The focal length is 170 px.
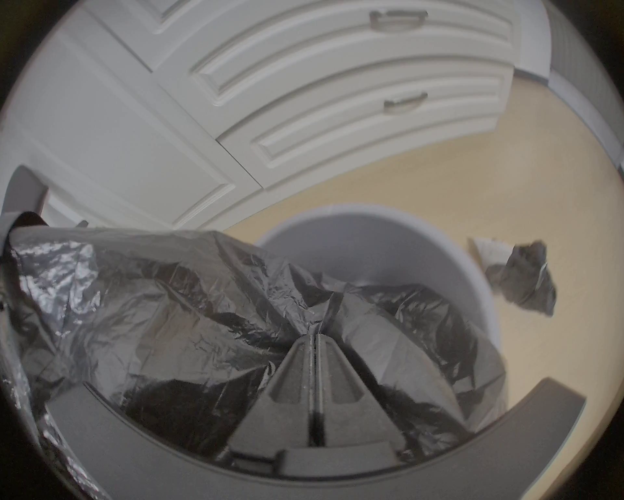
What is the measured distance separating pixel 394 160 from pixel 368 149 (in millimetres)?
86

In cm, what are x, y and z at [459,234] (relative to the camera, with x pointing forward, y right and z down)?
(28.7, 31.5, -3.4)

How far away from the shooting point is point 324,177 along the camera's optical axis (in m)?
0.455

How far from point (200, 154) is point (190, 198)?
0.148 m

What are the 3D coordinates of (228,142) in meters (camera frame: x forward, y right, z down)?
(0.292, -0.172, -0.223)

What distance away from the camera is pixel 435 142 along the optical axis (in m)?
0.376

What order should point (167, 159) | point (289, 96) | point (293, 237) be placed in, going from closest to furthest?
point (293, 237), point (289, 96), point (167, 159)

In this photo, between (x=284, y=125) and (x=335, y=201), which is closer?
(x=284, y=125)

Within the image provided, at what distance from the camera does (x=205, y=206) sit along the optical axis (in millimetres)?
433

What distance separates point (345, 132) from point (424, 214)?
0.255 m

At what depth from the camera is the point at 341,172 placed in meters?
0.448

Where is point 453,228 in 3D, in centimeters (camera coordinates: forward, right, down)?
(29.6, 30.7, -4.8)

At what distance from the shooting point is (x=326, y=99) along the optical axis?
253 mm

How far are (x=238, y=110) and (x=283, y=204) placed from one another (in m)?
0.291

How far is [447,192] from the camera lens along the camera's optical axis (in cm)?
32.4

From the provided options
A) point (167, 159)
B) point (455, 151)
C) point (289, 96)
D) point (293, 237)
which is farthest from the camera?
point (455, 151)

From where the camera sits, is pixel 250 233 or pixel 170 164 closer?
pixel 170 164

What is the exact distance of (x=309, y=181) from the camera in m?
0.457

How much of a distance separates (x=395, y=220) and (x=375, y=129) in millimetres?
347

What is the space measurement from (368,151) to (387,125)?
85 millimetres

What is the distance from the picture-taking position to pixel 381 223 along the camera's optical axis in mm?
122

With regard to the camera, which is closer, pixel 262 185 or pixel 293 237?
pixel 293 237

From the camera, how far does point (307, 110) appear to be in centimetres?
26.9
